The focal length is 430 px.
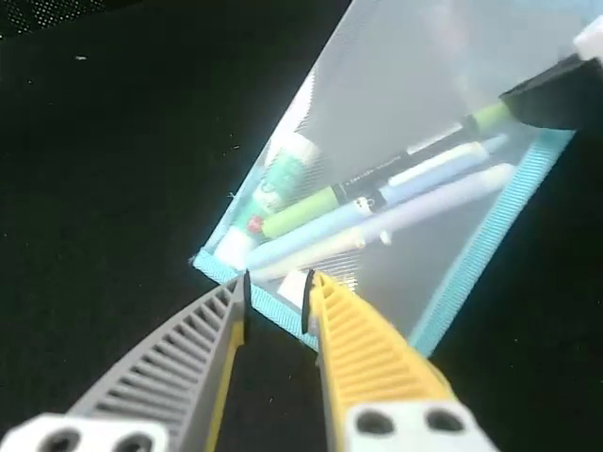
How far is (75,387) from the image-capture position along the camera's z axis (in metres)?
0.225

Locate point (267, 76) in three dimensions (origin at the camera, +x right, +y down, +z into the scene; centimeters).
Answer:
(-1.9, -11.6, 34.6)

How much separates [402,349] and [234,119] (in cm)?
25.3

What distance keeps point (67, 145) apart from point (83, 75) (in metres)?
0.081

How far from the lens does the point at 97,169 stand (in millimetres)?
306

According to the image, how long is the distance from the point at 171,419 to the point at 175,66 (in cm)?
33.7

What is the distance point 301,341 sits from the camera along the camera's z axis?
0.225 metres

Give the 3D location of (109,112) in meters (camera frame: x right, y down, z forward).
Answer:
(-0.142, -0.085, 0.337)

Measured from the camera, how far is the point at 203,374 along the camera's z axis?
0.095m

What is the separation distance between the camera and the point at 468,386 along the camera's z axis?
21.0 centimetres

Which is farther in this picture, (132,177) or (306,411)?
(132,177)

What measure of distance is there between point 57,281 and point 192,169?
109mm

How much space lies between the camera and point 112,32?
395 millimetres

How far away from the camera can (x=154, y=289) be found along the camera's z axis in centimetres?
25.1

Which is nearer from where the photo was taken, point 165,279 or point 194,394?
point 194,394

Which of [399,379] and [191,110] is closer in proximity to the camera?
[399,379]

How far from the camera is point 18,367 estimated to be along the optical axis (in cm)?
23.5
